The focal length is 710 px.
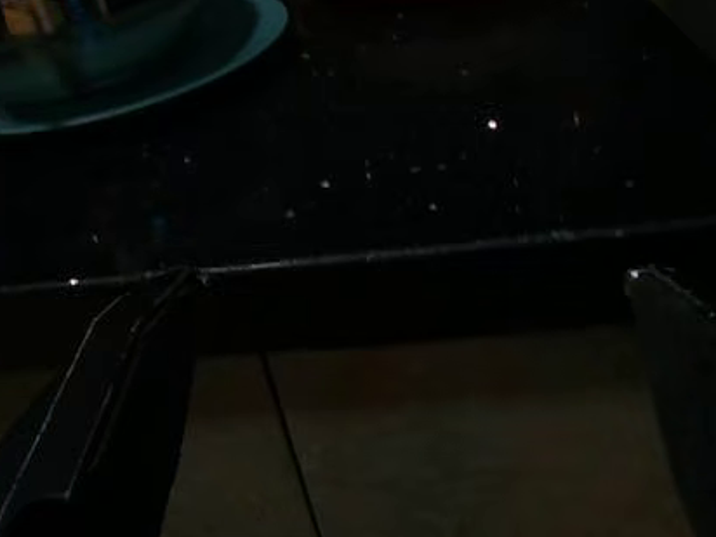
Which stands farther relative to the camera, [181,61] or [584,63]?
[181,61]

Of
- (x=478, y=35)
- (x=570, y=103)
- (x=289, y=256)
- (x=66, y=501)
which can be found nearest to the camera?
(x=66, y=501)

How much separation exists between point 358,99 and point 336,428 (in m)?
0.16

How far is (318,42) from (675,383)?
1.232ft

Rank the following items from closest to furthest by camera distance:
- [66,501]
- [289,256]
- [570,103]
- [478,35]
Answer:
[66,501], [289,256], [570,103], [478,35]

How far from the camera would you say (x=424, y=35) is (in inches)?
16.38

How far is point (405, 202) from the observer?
0.27 metres

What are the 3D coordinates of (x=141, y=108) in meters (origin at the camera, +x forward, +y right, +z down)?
(0.367, -0.114, -0.085)

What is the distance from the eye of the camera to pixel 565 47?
1.223ft

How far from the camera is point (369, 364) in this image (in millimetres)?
317

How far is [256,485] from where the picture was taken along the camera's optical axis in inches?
15.01

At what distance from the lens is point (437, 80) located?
1.182 feet

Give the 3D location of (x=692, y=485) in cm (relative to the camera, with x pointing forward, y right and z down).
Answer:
(8.9, 4.1, 2.7)

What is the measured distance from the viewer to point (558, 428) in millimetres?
340

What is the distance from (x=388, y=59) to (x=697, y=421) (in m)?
0.34

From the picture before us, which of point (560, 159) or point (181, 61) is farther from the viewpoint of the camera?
point (181, 61)

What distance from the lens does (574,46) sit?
37.1 cm

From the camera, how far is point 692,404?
3.51 inches

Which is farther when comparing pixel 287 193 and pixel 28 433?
pixel 287 193

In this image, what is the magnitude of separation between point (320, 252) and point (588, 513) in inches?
9.06

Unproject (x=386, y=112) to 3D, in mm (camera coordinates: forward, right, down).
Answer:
(340, 14, -77)

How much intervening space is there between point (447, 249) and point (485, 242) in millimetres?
14
